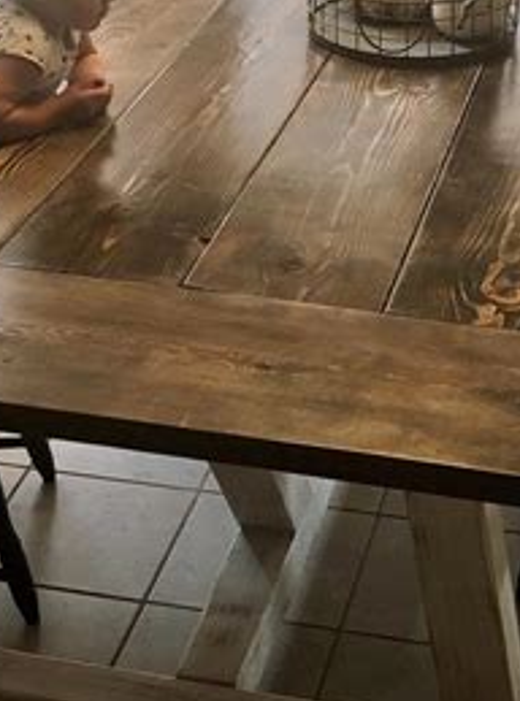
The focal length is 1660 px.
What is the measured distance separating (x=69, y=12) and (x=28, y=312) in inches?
22.3

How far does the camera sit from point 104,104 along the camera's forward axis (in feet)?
7.21

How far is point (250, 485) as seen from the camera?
7.98 ft

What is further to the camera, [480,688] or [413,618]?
[413,618]

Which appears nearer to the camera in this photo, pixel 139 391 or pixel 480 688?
pixel 139 391

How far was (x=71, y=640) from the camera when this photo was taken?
8.03 feet

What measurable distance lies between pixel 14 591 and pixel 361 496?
2.00ft

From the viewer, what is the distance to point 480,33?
8.03 feet

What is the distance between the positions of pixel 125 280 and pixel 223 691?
578mm

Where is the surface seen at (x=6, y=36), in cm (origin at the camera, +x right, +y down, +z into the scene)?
(-33, -40, 212)

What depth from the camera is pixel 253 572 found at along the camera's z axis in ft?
7.74

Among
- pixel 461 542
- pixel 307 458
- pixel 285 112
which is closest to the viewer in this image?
pixel 307 458

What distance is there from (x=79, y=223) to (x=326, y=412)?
499 millimetres

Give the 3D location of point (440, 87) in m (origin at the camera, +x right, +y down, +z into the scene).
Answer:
(0.25, -0.37, 2.32)

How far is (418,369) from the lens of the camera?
1.63 metres

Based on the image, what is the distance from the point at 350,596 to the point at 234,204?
2.55 feet

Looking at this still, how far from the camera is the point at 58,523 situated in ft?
8.87

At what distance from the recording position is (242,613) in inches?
89.7

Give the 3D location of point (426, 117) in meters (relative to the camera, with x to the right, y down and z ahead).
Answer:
(0.22, -0.31, 2.21)

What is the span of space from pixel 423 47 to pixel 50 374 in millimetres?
1048

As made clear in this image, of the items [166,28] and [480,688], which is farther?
[166,28]

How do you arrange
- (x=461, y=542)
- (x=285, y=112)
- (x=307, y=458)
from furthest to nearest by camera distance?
1. (x=285, y=112)
2. (x=461, y=542)
3. (x=307, y=458)

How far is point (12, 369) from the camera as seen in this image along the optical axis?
163 cm
